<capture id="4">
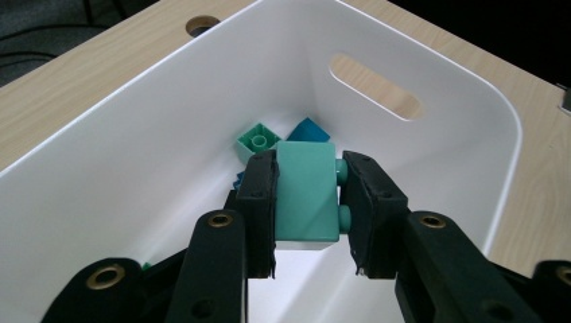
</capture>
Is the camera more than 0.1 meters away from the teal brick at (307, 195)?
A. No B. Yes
A.
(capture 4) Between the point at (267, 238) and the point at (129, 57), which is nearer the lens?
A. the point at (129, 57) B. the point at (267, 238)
B.
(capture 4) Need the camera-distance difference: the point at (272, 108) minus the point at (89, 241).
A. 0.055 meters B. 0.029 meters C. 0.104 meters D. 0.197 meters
C.
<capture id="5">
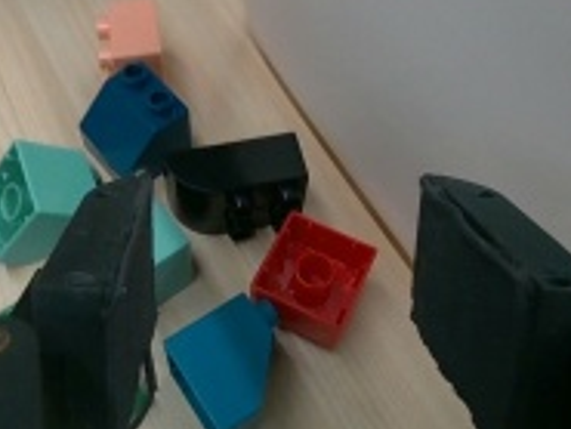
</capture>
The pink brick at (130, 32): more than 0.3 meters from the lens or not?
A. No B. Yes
A.
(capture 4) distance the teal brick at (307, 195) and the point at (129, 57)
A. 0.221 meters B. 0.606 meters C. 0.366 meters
C.
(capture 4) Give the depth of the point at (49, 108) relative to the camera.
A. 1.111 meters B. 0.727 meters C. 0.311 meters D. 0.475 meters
C.
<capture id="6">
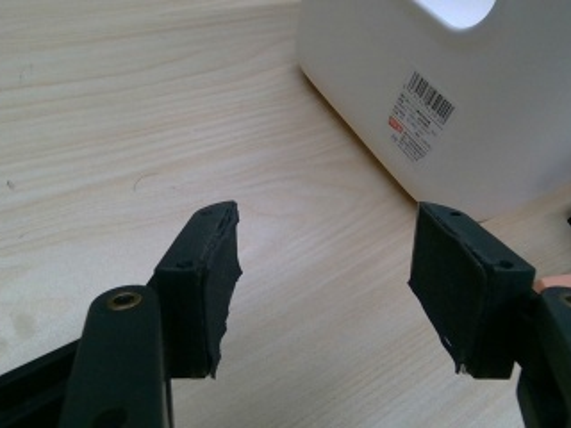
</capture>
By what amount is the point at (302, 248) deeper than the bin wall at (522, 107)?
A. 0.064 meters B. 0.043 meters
B.
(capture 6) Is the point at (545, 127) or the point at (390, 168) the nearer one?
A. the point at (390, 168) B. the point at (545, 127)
B.
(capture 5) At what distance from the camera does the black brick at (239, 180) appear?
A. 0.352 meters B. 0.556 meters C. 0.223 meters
C.
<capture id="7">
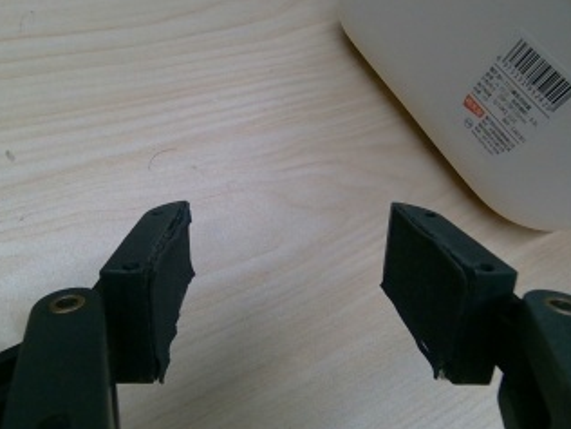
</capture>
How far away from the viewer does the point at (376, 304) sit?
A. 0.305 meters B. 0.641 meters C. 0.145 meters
C.
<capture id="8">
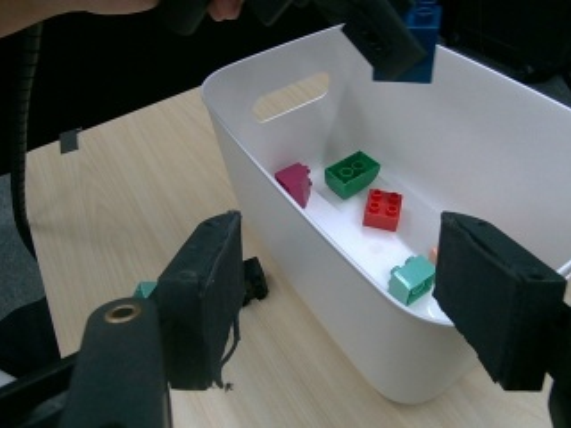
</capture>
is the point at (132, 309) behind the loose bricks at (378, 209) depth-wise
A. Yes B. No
B.
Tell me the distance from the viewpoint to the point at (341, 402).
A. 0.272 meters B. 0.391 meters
A.
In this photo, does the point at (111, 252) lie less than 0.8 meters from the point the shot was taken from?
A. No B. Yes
B.
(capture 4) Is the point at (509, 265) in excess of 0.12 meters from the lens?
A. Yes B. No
A.
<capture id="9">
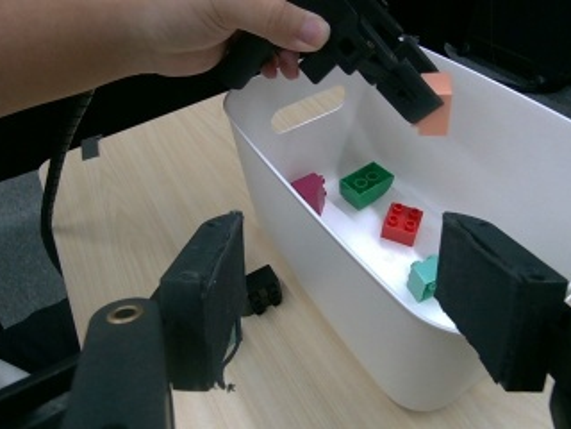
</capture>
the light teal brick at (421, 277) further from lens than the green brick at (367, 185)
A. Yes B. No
B.
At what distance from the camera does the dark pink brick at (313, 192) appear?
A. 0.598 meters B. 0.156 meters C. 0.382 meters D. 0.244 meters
C.
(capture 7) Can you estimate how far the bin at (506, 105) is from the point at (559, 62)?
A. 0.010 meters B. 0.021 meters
B.
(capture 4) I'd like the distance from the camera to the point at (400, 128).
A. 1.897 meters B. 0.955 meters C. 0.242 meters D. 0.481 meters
C.
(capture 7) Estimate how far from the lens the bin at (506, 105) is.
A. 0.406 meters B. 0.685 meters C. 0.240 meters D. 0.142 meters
D.
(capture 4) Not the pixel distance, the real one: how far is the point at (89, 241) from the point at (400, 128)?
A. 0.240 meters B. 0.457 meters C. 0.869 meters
A.
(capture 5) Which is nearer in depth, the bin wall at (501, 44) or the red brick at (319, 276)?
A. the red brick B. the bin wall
B.
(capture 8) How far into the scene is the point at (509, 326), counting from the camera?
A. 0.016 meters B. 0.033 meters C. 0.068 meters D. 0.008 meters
C.
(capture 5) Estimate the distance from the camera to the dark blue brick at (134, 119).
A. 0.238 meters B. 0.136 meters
A.
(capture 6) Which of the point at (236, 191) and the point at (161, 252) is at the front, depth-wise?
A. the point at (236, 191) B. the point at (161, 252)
B.
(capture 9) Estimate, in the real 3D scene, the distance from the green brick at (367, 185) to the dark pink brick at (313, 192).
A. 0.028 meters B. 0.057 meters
B.
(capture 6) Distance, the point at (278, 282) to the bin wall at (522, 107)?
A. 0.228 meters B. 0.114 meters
B.
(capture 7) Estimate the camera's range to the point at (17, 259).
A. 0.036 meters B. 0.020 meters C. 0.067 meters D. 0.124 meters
D.
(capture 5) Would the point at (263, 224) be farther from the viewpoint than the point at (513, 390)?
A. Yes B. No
A.
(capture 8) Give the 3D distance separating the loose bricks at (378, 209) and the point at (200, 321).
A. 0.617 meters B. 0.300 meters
B.
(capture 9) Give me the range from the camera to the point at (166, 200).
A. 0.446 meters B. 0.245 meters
A.
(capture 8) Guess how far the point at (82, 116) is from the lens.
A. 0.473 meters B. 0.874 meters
B.
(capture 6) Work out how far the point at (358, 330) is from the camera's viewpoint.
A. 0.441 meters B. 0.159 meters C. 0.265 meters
B.
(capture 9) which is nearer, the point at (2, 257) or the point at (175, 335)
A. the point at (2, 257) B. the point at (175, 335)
B.
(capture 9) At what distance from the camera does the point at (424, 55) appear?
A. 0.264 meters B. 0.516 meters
A.
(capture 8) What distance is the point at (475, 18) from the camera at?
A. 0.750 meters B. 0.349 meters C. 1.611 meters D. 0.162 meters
C.
